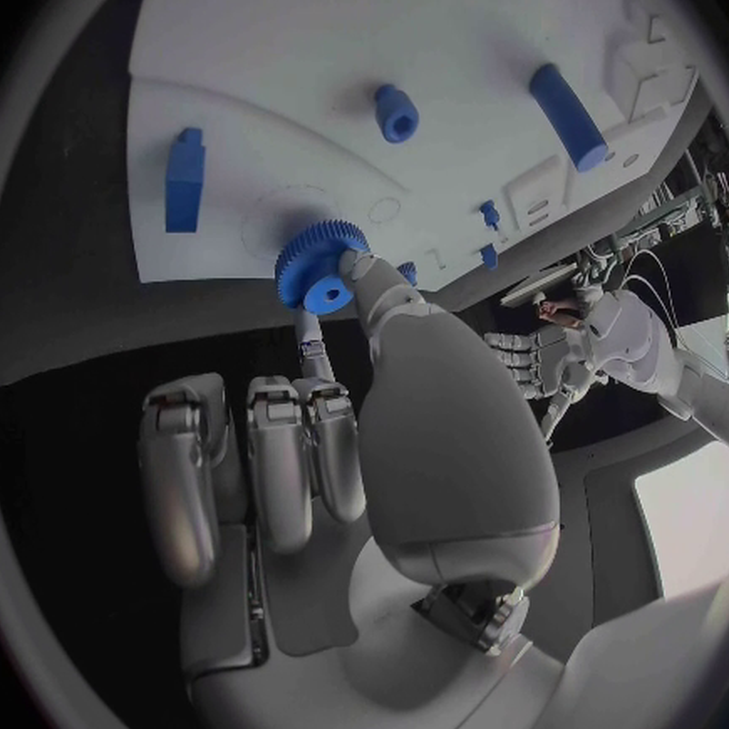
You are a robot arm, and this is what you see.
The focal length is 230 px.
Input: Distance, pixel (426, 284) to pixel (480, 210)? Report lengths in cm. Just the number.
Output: 15.5
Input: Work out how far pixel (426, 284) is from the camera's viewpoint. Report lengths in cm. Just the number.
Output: 31.8
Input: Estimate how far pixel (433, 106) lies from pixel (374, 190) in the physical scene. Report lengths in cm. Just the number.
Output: 5.5
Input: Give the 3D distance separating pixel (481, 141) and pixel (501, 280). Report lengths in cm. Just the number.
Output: 49.0
